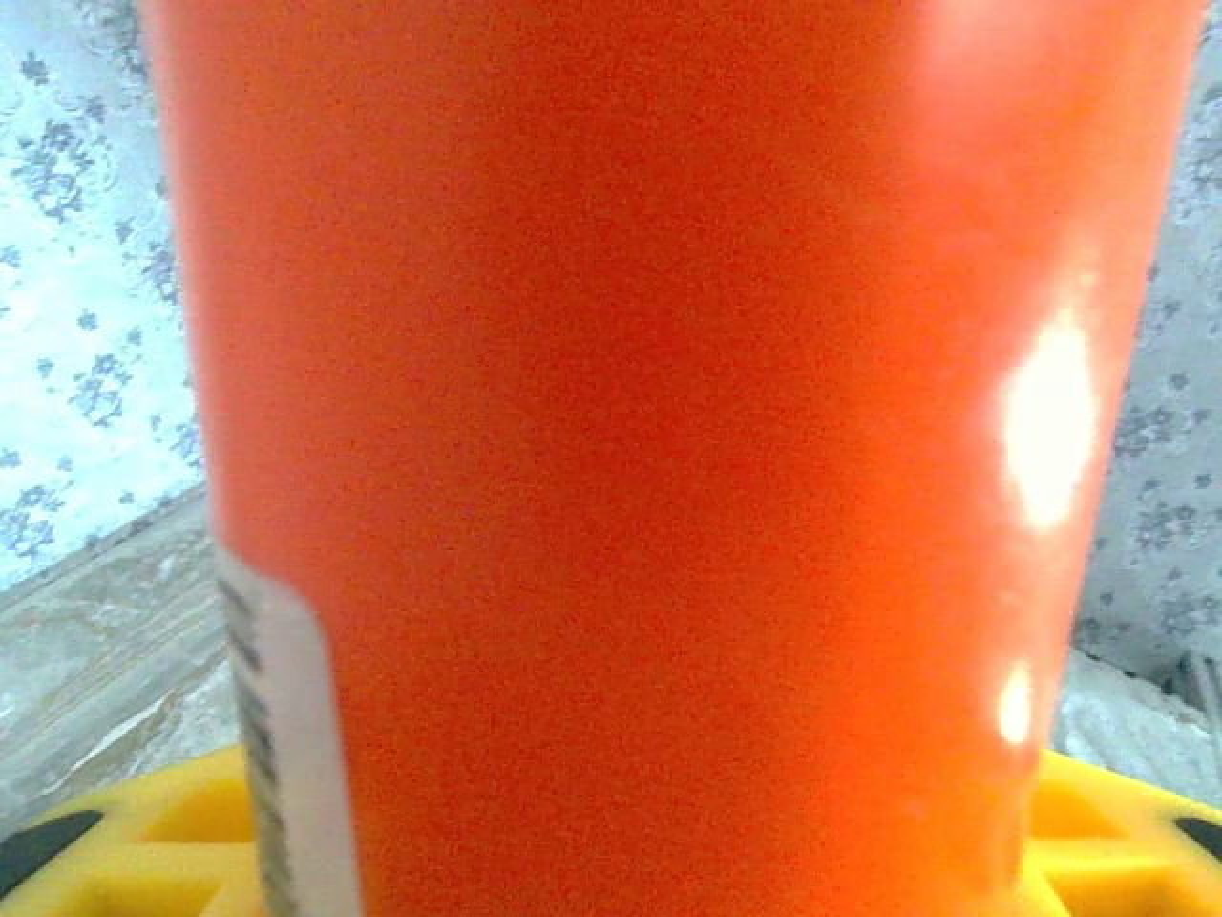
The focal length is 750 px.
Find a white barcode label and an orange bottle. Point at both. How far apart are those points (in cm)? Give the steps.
White barcode label: pixel (277, 644), depth ≈ 4.9 cm
Orange bottle: pixel (663, 352), depth ≈ 4.2 cm
Offset across the image ≈ 3.1 cm
Depth offset = 4.9 - 4.2 = 0.7 cm
Total distance = √(offset across the image² + depth offset²) = √(3.1² + 0.7²) = 3.2 cm
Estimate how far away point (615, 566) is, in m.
0.04
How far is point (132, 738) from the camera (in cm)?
38.3
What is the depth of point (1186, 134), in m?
0.48
